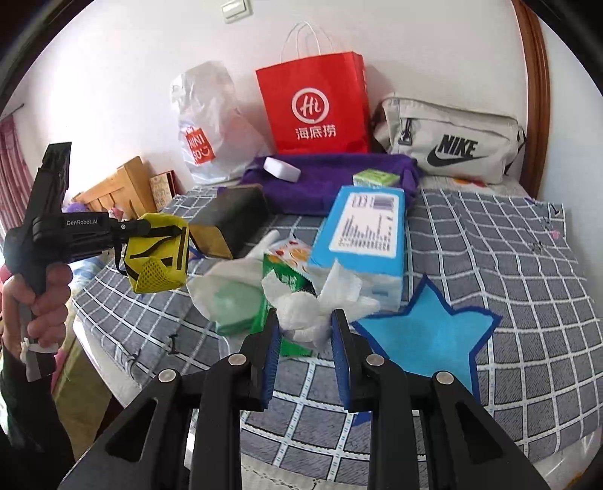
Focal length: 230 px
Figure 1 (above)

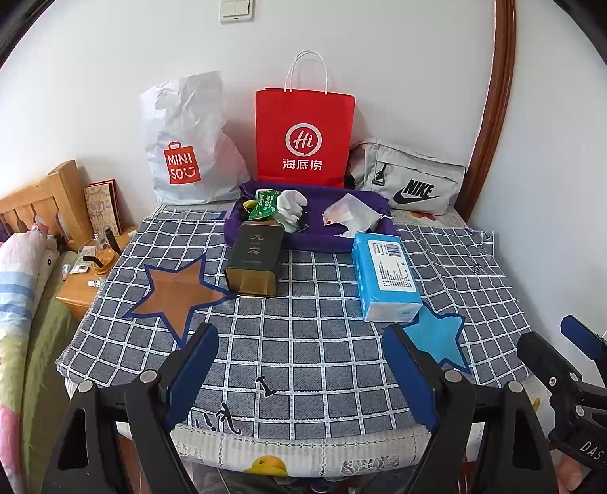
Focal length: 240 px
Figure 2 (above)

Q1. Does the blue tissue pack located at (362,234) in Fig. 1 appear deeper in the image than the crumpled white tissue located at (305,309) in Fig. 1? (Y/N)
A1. Y

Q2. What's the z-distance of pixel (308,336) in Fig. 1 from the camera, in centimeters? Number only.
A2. 11.4

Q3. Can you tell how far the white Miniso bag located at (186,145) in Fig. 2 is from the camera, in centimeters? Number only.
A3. 44.6

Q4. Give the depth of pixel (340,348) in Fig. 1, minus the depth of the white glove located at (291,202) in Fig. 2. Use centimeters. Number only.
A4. -43.7

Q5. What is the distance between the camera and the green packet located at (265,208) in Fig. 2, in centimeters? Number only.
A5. 48.5

